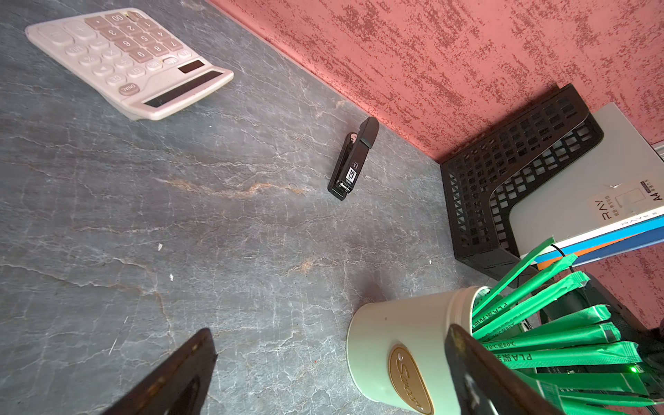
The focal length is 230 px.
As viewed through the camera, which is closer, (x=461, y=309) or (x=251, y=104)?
(x=461, y=309)

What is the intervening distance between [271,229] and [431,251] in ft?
1.084

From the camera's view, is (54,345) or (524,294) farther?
(524,294)

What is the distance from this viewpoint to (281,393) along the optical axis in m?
0.231

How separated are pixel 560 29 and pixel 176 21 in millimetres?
604

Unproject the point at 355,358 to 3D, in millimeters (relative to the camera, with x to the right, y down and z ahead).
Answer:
(30, 166, 272)

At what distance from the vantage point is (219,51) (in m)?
0.347

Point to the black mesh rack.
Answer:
(503, 172)

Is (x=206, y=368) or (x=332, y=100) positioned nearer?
(x=206, y=368)

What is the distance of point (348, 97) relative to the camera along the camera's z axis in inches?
19.82

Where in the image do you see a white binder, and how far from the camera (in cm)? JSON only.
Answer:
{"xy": [592, 187], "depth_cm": 41.1}

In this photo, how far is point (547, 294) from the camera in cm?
20.5

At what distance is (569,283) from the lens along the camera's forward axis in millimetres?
203

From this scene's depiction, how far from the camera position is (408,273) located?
1.318 feet

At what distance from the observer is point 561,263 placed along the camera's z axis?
0.658ft

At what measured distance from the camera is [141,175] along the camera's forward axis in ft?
0.760

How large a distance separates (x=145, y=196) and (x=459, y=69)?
0.547m

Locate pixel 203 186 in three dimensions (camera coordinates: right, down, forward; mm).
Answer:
(-141, -20, 261)

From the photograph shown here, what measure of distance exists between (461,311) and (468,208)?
387mm
